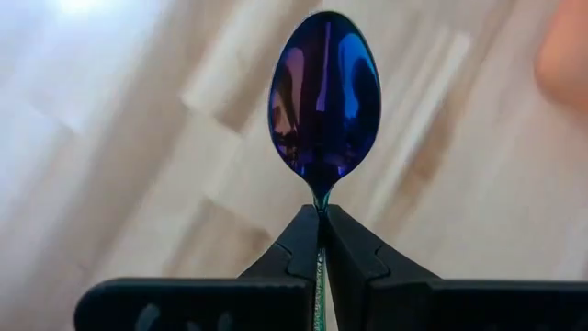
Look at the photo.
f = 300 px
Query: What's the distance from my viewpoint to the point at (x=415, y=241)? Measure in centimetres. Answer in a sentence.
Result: The point at (x=415, y=241) is at a depth of 15.3 centimetres.
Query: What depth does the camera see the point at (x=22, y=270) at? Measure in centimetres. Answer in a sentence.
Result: The range from the camera to the point at (x=22, y=270) is 16.7 centimetres.
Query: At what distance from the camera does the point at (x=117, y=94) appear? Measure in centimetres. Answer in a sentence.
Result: Looking through the camera, the point at (x=117, y=94) is about 17.6 centimetres away.
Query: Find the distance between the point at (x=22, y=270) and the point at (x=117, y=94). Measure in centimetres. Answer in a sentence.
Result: The estimated distance from the point at (x=117, y=94) to the point at (x=22, y=270) is 11.3 centimetres.
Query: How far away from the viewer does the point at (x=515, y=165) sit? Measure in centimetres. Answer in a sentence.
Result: The point at (x=515, y=165) appears at a camera distance of 15.4 centimetres.
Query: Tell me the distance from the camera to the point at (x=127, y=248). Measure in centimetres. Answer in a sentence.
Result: The point at (x=127, y=248) is at a depth of 16.4 centimetres.
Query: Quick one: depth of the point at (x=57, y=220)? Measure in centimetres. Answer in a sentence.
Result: Measured from the camera, the point at (x=57, y=220) is 16.9 centimetres away.
